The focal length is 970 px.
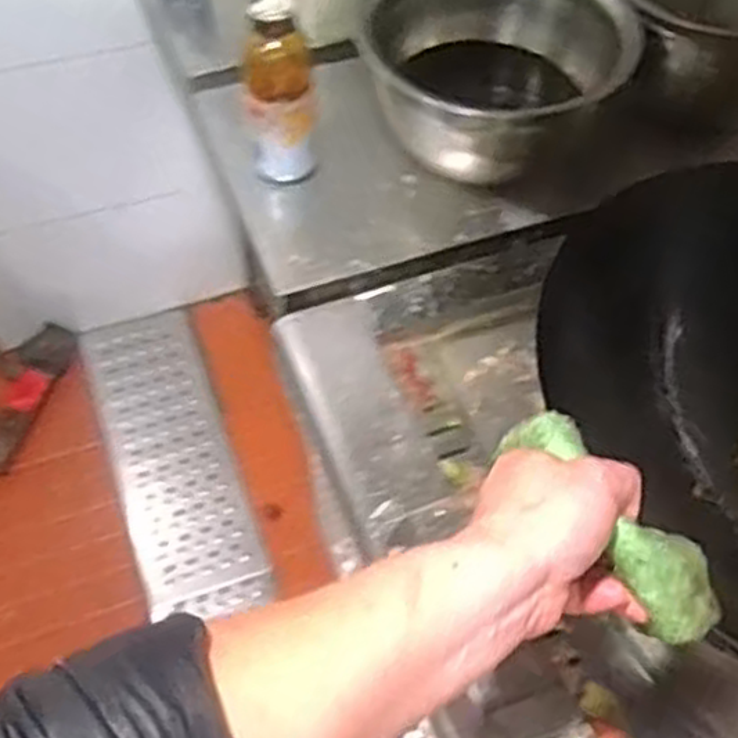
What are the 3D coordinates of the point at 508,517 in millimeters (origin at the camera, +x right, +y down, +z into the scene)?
(63, 66, 438)

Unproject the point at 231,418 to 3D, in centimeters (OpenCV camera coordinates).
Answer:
(-26.1, 9.4, 188.1)

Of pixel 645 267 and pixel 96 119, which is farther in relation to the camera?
pixel 96 119

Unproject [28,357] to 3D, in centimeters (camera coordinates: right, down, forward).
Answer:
(-59.5, -2.1, 172.8)

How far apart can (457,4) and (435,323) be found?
12.86 inches

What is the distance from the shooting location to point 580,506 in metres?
0.44

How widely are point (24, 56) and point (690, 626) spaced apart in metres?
1.38

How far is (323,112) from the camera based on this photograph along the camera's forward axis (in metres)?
1.00

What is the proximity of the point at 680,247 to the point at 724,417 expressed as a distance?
15.0cm

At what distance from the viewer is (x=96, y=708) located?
0.34 m

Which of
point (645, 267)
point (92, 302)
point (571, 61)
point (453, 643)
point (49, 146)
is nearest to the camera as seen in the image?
point (453, 643)

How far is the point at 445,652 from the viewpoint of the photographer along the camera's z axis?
1.314 ft

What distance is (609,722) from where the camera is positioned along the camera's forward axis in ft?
2.33

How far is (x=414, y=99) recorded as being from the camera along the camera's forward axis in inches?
36.96

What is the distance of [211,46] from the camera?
125.9 cm

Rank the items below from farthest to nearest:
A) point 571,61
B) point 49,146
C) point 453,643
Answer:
1. point 49,146
2. point 571,61
3. point 453,643

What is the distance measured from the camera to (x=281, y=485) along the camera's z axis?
177.5cm

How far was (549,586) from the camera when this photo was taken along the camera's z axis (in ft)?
1.42

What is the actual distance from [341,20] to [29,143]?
2.319 feet

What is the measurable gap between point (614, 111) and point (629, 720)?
25.19 inches

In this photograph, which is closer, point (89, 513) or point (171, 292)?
point (89, 513)

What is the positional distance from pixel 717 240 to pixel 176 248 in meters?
1.35
